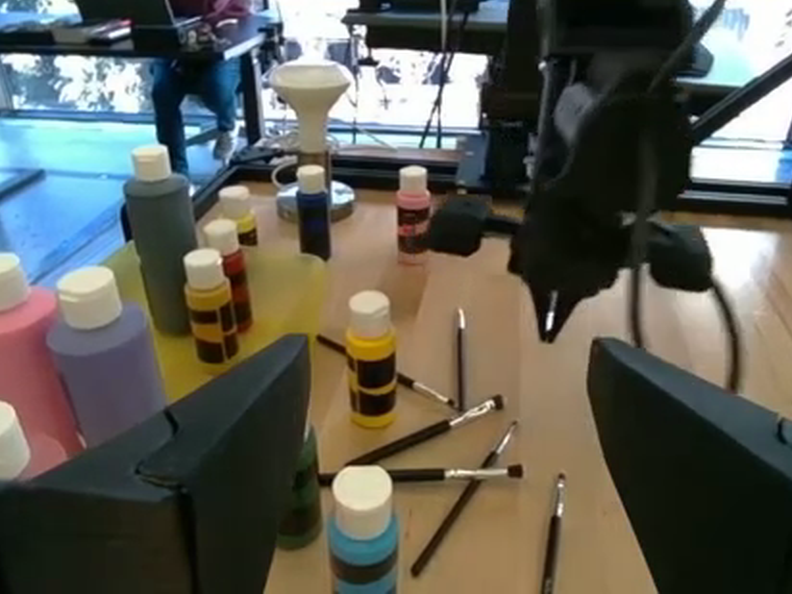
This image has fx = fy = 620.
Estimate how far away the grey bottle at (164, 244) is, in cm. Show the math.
Actual size ≈ 16.3 cm
Opposite edges: (150, 145), (177, 333)
Size in pixels = sqrt((177 - 150)^2 + (333 - 145)^2) = 190 px
Depth = focal length * actual size / size in pixels = 620 * 16.3 / 190 = 53.2 cm
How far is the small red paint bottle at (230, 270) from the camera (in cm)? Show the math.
Actual size ≈ 9.9 cm
Opposite edges: (217, 219), (245, 329)
Size in pixels = sqrt((245 - 217)^2 + (329 - 219)^2) = 114 px
Depth = focal length * actual size / size in pixels = 620 * 9.9 / 114 = 53.8 cm
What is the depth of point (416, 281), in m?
0.628
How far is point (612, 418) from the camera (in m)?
0.096
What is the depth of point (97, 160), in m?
3.242
